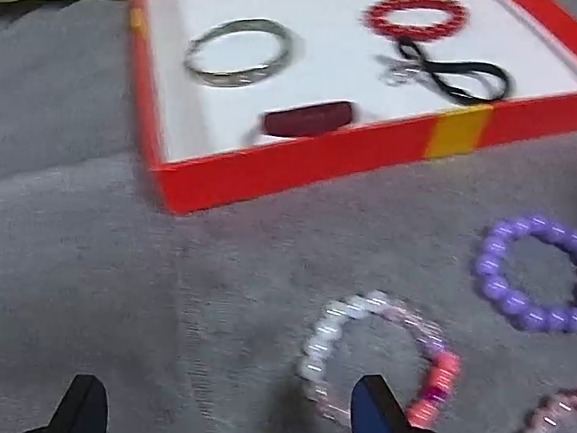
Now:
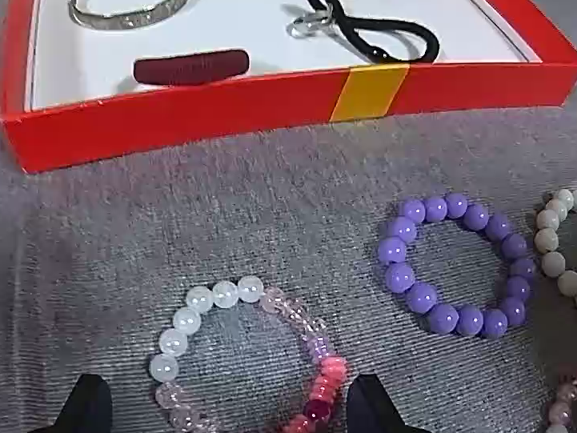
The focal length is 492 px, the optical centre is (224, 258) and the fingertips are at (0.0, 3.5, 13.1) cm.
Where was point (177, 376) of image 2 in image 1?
[324, 374]
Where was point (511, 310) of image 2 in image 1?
out of view
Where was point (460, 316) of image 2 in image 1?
[547, 316]
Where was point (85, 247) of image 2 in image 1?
[234, 275]
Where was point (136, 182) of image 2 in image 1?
[270, 218]
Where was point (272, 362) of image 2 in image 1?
[398, 360]
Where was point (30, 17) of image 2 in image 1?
[152, 76]
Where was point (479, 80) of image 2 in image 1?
[549, 110]
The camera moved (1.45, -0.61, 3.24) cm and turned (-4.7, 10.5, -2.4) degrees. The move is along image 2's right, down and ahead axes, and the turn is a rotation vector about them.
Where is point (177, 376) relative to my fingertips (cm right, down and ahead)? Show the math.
In image 1: (324, 374)
Lens distortion: too large to triangulate
Depth ≈ 13.2 cm
Right of the camera = (x - centre x) · depth / focal length = (177 - 224) · 13.2 / 492 = -1.3 cm
Down from the camera = (y - centre y) · depth / focal length = (376 - 258) · 13.2 / 492 = 3.2 cm
Offset = (right, down, depth) - fingertips = (-1.3, 3.2, 13.2) - (0.0, 3.5, 13.1) = (-1.3, -0.3, 0.1) cm
Is that point where the fingertips would close? yes
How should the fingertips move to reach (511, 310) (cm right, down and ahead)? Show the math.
In image 1: out of view, so can't triangulate
Depth ≈ 13.7 cm
Right of the camera ≈ 9.2 cm
Down from the camera ≈ 1.7 cm
Offset = (right, down, depth) - fingertips = (9.2, 1.7, 13.7) - (0.0, 3.5, 13.1) = (9.2, -1.8, 0.6) cm
Is that point where the fingertips would close? no
